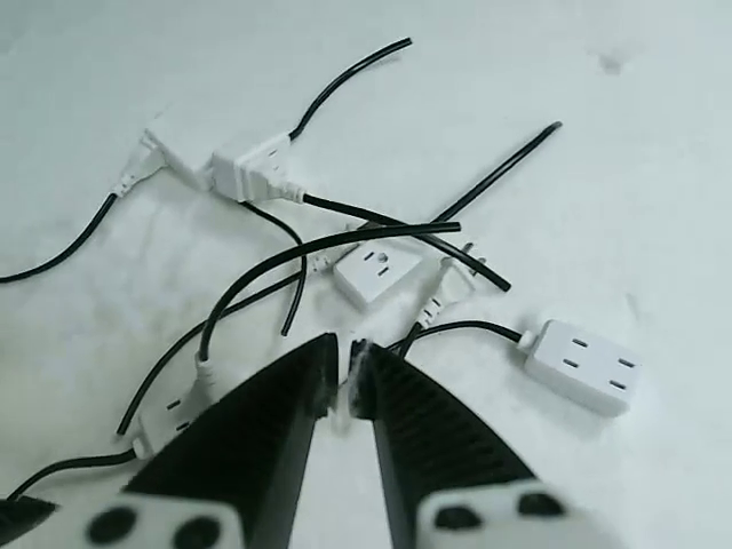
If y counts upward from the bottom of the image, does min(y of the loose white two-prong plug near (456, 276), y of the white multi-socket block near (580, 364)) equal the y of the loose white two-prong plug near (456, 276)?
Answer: No.
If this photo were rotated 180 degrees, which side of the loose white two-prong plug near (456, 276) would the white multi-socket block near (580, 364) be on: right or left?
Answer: Left.
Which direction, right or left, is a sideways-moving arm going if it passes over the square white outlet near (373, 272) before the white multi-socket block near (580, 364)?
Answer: Right.
